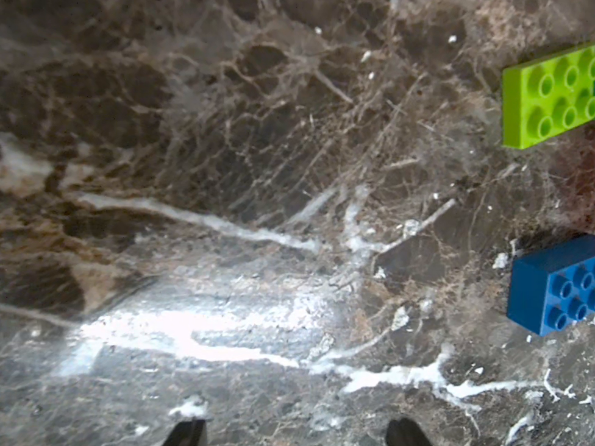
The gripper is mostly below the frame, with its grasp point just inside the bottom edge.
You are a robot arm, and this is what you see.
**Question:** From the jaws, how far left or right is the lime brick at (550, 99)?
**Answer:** Right: 0.110 m.

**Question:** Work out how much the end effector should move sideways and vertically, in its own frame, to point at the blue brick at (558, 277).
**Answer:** Right: 0.126 m, down: 0.028 m.

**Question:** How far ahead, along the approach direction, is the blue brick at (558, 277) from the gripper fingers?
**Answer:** Approx. 0.098 m.

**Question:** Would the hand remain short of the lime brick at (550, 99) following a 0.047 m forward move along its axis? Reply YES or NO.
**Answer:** YES.

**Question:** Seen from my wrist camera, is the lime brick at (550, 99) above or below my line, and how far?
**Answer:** Up: 0.048 m.

